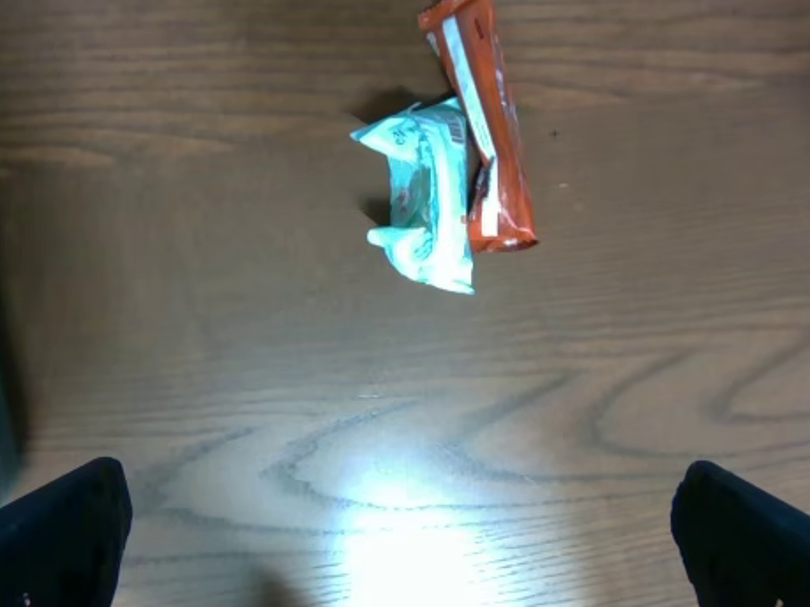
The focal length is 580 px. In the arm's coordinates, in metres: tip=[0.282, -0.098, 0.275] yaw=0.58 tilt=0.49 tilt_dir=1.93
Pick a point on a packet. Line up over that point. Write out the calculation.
Packet: pixel (419, 136)
Spot straight below the gripper: (344, 352)
Gap right in the picture ~ 0.040 m
Gap up in the picture ~ 0.130 m
Picture right, in the arm's axes = (cos(yaw), sin(yaw)) = (cos(0.58), sin(0.58)) = (0.836, 0.548)
Picture up, in the arm's axes = (-sin(yaw), cos(yaw)) = (-0.548, 0.836)
Move = gap right * picture right + gap up * picture up = 0.040 * (0.836, 0.548) + 0.130 * (-0.548, 0.836) = (-0.038, 0.131) m
Goal = tip + move = (0.282, -0.098) + (-0.038, 0.131) = (0.244, 0.033) m
Length of the move = sqrt((-0.038)**2 + 0.131**2) = 0.136 m
Lined up to begin with (within 0.02 m)? 0.136 >= 0.02, so no
